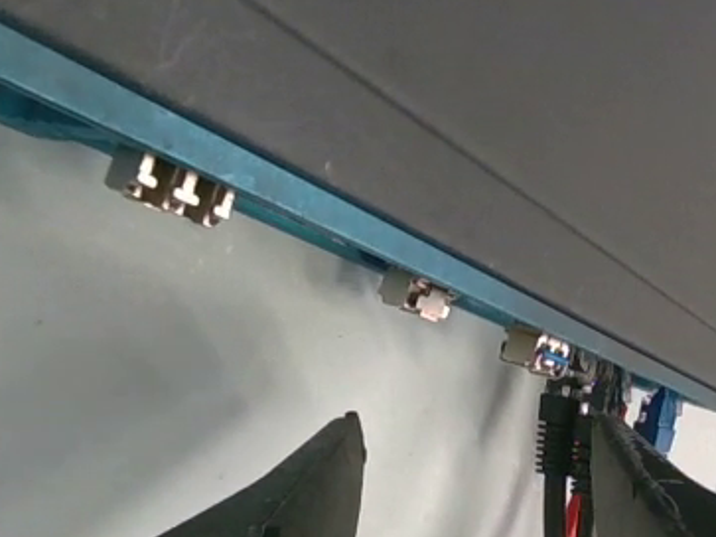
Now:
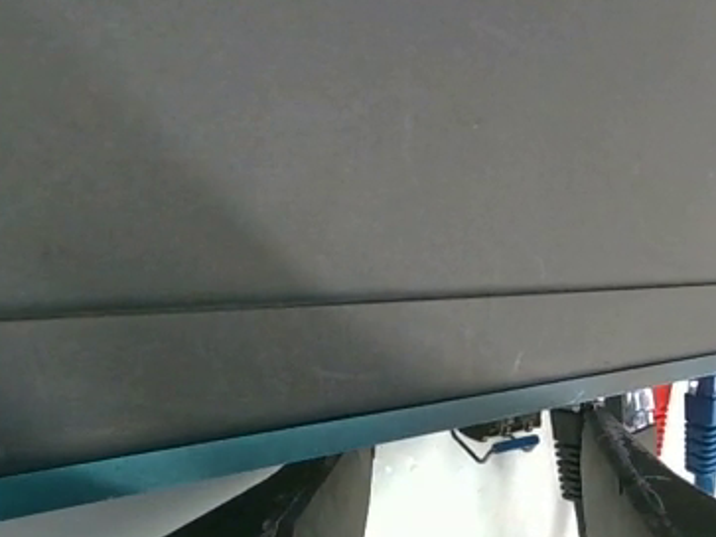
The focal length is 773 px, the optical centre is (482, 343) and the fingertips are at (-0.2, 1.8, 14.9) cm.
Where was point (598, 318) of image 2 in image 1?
[592, 274]
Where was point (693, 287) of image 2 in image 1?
[666, 299]
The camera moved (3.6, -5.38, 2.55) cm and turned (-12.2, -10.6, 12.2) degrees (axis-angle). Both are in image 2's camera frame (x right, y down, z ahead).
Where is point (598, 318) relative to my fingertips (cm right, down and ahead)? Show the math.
In image 1: (592, 274)
Lens distortion: small
Without the rotation = (592, 274) rotated by (12.2, 10.6, -12.2) degrees = (714, 56)
Parallax in y = 56 - 318 = -262 px
Pixels from centre = 56 - 343 = -287 px
Depth = (focal length * move down - pixels from centre * move ahead) / parallax = (773 * (-5.38) - (-287) * 2.55) / (-262) = (-4158.74 - (-731.85)) / (-262) = -3426.89 / (-262) = 13.1 cm
Right of the camera = (x - centre x) * depth / focal length = (598 - 482) * 13.1 / 773 = 2.0 cm
Down from the camera = (y - centre y) * depth / focal length = (318 - 343) * 13.1 / 773 = -0.4 cm
From the fingertips = (right, down, depth) - fingertips = (2.0, -0.4, 13.1) - (-0.2, 1.8, 14.9) = (2.2, -2.2, -1.8) cm
Between the fingers? no
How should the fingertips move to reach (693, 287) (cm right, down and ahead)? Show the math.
In image 1: (666, 299)
Lens distortion: small
Without the rotation = (666, 299) rotated by (12.2, 10.6, -12.2) degrees = (803, 62)
Parallax in y = 62 - 287 = -225 px
Pixels from centre = 62 - 343 = -281 px
Depth = (focal length * move down - pixels from centre * move ahead) / parallax = (773 * (-5.38) - (-281) * 2.55) / (-225) = (-4158.74 - (-716.55)) / (-225) = -3442.19 / (-225) = 15.3 cm
Right of the camera = (x - centre x) * depth / focal length = (693 - 482) * 15.3 / 773 = 4.2 cm
Down from the camera = (y - centre y) * depth / focal length = (287 - 343) * 15.3 / 773 = -1.1 cm
From the fingertips = (right, down, depth) - fingertips = (4.2, -1.1, 15.3) - (-0.2, 1.8, 14.9) = (4.4, -2.9, 0.4) cm
Between the fingers? no
